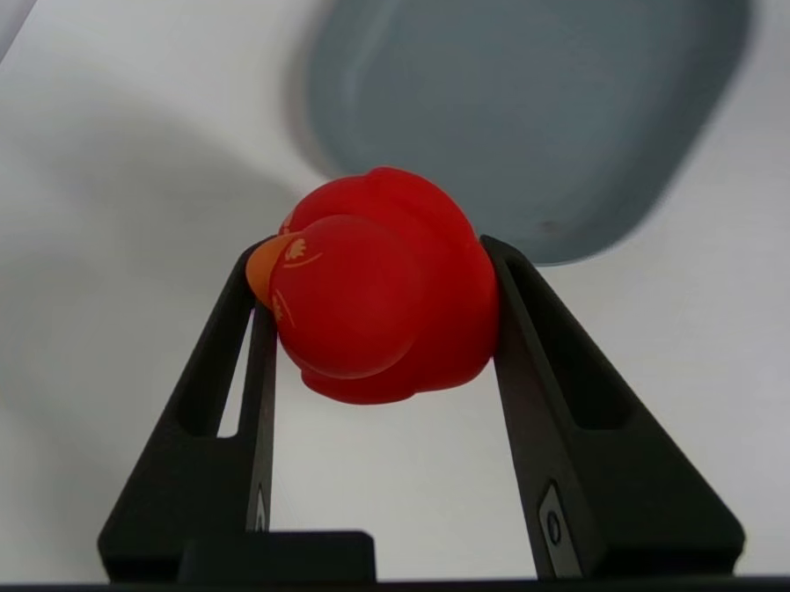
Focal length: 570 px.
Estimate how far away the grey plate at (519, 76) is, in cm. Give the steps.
Physical size ≈ 15.1 cm
Edge pixels: (308, 111), (709, 111)
Size in pixels = 709 - 308 = 401 px
Depth = focal length * physical size / size in pixels = 570 * 15.1 / 401 = 21.5 cm
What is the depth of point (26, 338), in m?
0.265
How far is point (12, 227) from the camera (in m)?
0.270
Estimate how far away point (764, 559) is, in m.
0.197
